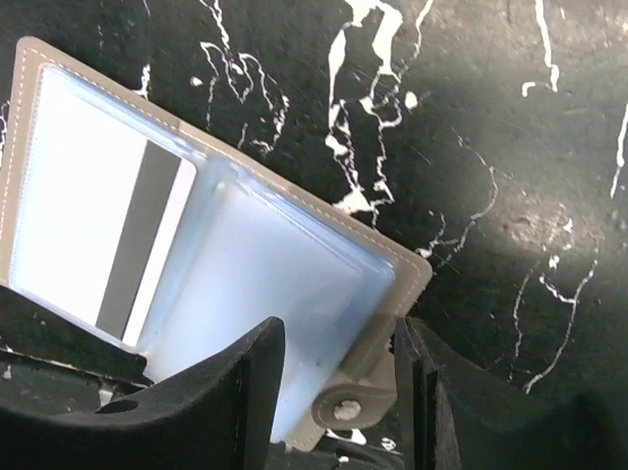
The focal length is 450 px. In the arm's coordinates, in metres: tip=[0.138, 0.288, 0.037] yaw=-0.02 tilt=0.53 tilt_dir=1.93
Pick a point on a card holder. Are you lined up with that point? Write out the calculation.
Card holder: at (144, 231)
Spot straight below the gripper: (351, 299)
Error right in the image ≈ -0.078 m
Error up in the image ≈ 0.022 m
Image right, in the arm's axes = (cos(yaw), sin(yaw)) = (cos(-0.02), sin(-0.02)) = (1.000, -0.020)
Image up, in the arm's axes = (-sin(yaw), cos(yaw)) = (0.020, 1.000)
Move = error right * image right + error up * image up = -0.078 * (1.000, -0.020) + 0.022 * (0.020, 1.000) = (-0.078, 0.024) m
Goal = tip + move = (0.138, 0.288) + (-0.078, 0.024) = (0.060, 0.312) m
Distance to move = sqrt((-0.078)^2 + 0.024^2) = 0.082 m
Lined up (within 0.02 m)? 0.082 >= 0.02, so no
